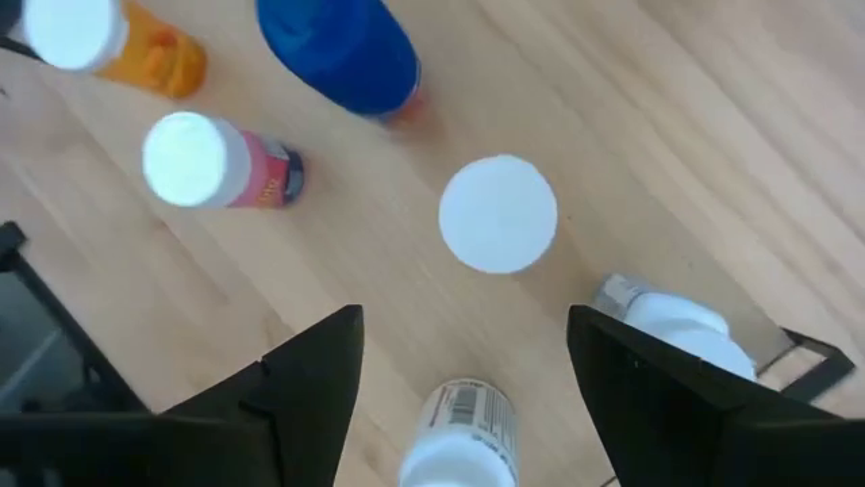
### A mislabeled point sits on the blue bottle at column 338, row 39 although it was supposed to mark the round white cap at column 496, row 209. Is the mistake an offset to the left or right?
Left.

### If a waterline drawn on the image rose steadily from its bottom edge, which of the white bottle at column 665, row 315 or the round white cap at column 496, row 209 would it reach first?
The white bottle.

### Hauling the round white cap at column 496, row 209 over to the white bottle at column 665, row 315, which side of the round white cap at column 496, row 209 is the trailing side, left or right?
Left.

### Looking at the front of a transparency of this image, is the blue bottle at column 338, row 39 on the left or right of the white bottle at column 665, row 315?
Left.

